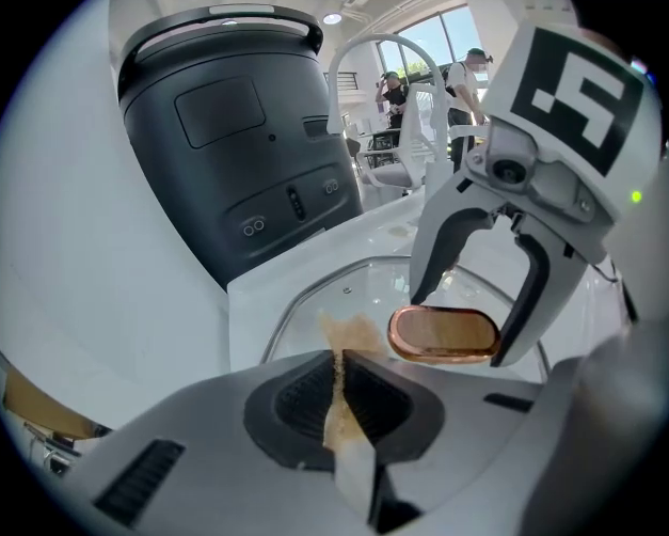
**Question:** What's the z-distance of point (290, 123) from the camera, in centimeters?
**Answer:** roughly 28.3 cm

**Question:** Depth estimate for point (233, 241), please. (Unit: centimeters)
**Answer:** roughly 32.1 cm

**Question:** Please verify whether the lens is less than 4.8 cm from point (359, 359).
**Answer:** no

**Question:** ok so point (297, 301) and point (420, 271), which one is further away from the camera in this shot
**Answer:** point (297, 301)

**Question:** Give me the range from the camera to point (359, 345). (Unit: centimeters)
**Answer:** roughly 12.1 cm

**Question:** How far is point (205, 251) from me, looking through this camera, in centimeters?
**Answer:** roughly 29.8 cm

**Question:** Roughly how far is point (420, 271) from point (233, 241) in the actual scene, in centimeters?
**Answer:** roughly 36.2 cm

